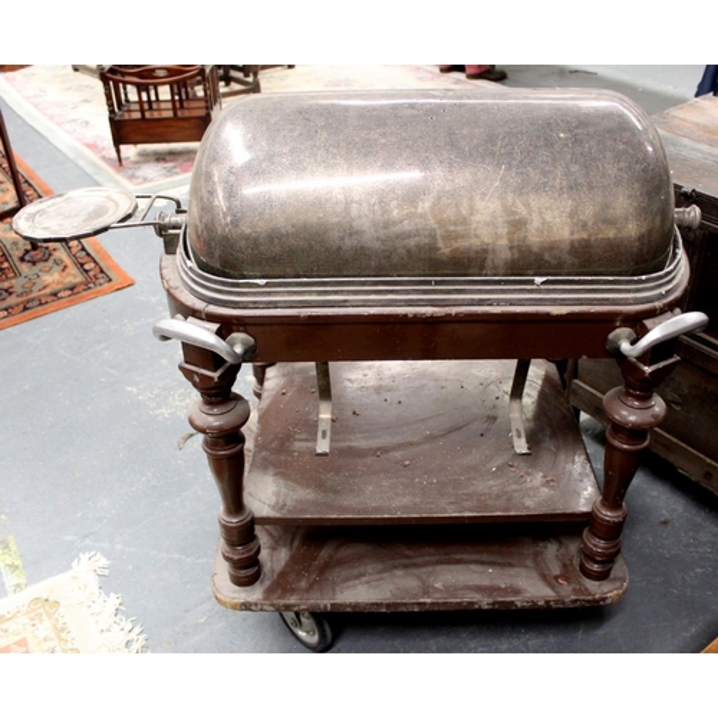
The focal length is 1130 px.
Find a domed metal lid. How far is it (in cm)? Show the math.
Position in the image: (428, 187)
Opposite edges: (191, 191), (669, 183)
Size in the image = sqrt((669 - 191)**2 + (191 - 183)**2) = 478 px
Actual size ~ 78.9 cm
Depth = focal length * actual size / size in the image = 1130 * 78.9 / 478 = 186.5 cm
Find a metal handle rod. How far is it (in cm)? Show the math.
Position in the image: (206, 339)
Opposite edges: (154, 326), (253, 352)
Size in the image = sqrt((253 - 154)**2 + (352 - 326)**2) = 102 px
Actual size ~ 16.7 cm
Depth = focal length * actual size / size in the image = 1130 * 16.7 / 102 = 185.0 cm
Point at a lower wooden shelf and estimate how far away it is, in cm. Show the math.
Position in the image: (417, 569)
Opposite edges: (213, 575), (623, 569)
Size in the image = sqrt((623 - 213)**2 + (575 - 569)**2) = 410 px
Actual size ~ 81.2 cm
Depth = focal length * actual size / size in the image = 1130 * 81.2 / 410 = 223.8 cm
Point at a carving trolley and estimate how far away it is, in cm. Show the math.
Position in the image: (417, 342)
Opposite edges: (399, 95), (434, 606)
Size in the image = sqrt((434 - 399)**2 + (606 - 95)**2) = 512 px
Actual size ~ 87.3 cm
Depth = focal length * actual size / size in the image = 1130 * 87.3 / 512 = 192.7 cm
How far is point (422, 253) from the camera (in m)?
1.853
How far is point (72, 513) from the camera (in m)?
2.586
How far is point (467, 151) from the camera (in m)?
1.870
